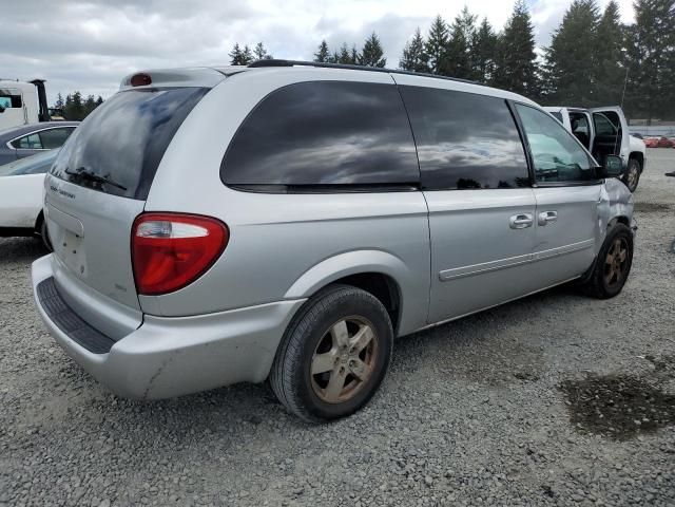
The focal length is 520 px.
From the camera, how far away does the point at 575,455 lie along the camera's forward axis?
8.05 feet

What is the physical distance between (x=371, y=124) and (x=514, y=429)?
173 centimetres

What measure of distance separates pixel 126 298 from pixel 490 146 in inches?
91.9

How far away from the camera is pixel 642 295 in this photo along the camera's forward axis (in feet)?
15.8

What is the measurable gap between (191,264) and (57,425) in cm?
133

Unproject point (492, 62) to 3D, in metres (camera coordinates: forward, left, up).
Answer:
(64.56, -19.21, 23.67)

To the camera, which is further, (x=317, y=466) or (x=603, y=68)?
(x=603, y=68)

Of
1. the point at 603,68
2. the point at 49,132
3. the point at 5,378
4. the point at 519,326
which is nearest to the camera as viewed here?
the point at 5,378

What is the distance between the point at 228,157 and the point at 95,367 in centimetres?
104

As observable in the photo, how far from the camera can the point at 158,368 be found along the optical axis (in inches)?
81.0

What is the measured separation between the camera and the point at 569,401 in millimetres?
2928

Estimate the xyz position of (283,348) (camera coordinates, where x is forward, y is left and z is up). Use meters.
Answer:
(2.41, 0.25, -0.44)

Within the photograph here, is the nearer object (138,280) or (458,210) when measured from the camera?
(138,280)

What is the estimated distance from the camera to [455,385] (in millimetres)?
3102

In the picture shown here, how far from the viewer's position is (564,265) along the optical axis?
395 centimetres

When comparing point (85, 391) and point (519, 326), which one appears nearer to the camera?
point (85, 391)

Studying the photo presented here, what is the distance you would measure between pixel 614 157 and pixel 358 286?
2.76 metres

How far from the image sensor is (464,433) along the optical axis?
8.57 ft

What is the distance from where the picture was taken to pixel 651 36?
210ft

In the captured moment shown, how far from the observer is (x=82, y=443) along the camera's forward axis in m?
2.50

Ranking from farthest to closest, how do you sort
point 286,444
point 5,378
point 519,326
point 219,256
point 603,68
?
point 603,68, point 519,326, point 5,378, point 286,444, point 219,256

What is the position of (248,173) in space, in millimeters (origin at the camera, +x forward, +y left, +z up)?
(2211, 379, 339)

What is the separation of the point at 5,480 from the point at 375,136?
7.57 feet
